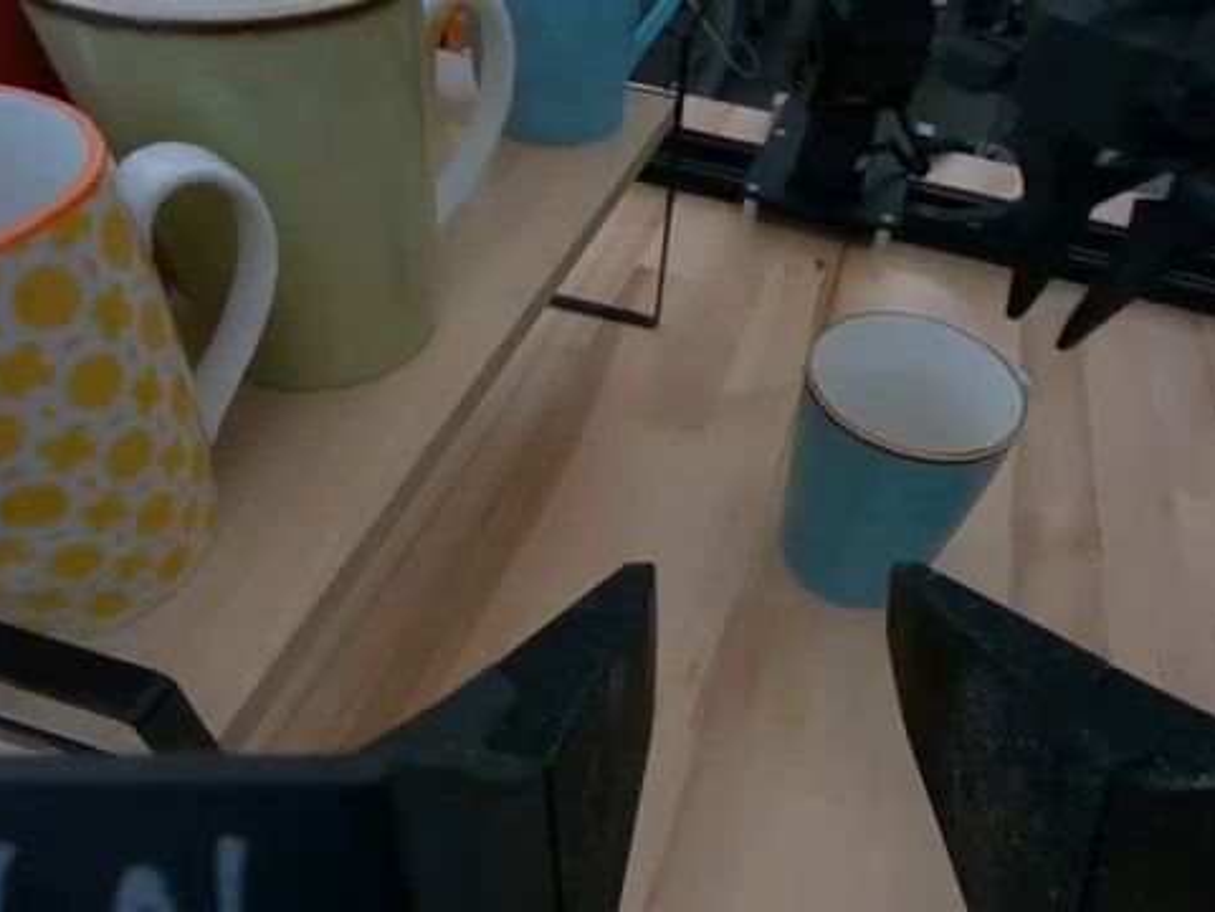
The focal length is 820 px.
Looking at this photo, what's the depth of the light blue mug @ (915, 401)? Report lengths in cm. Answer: 34.5
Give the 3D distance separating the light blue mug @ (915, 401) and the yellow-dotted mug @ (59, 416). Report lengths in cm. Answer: 28.4
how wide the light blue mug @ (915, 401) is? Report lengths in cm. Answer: 8.2
